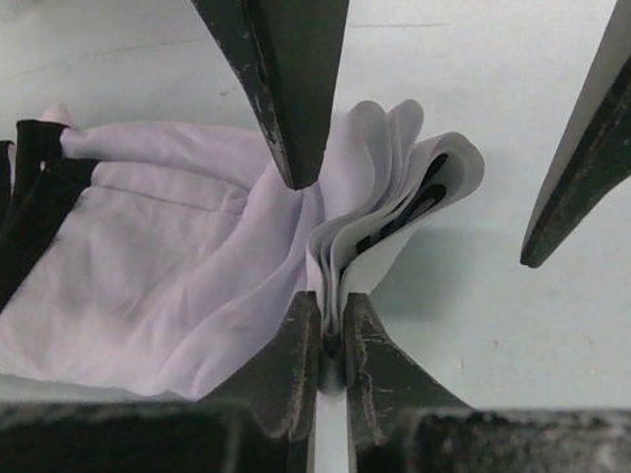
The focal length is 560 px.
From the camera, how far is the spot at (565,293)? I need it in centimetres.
Close to 15.7 centimetres.
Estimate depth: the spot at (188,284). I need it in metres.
Estimated at 0.186 metres.
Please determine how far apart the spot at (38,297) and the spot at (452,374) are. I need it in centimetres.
It's about 15.1 centimetres.
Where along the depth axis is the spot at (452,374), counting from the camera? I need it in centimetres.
It's about 16.2 centimetres away.
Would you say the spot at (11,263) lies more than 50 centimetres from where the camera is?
no
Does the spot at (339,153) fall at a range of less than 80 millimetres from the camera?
no
